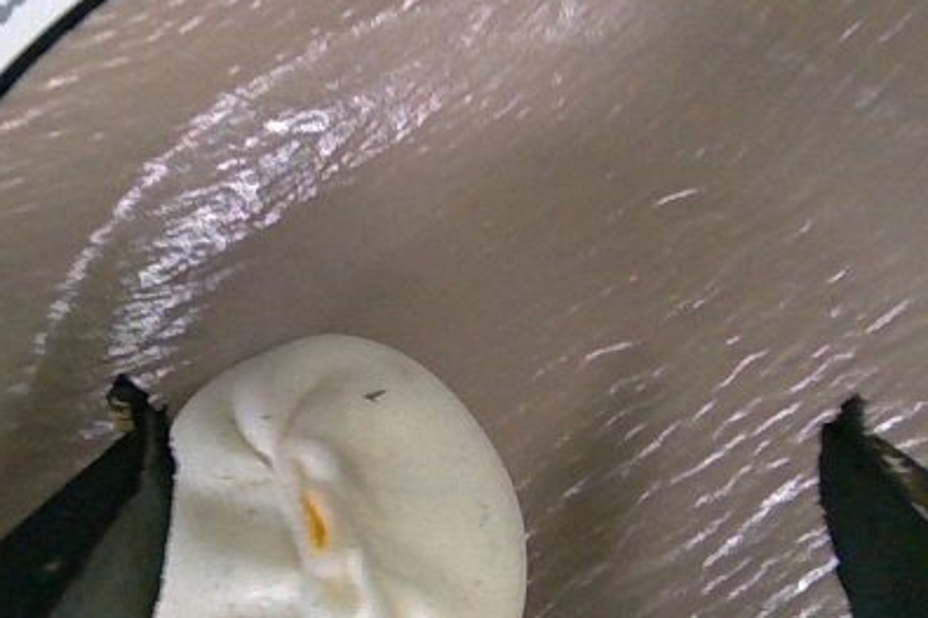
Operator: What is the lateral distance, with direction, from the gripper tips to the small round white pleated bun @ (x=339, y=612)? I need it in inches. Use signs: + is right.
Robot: -0.6
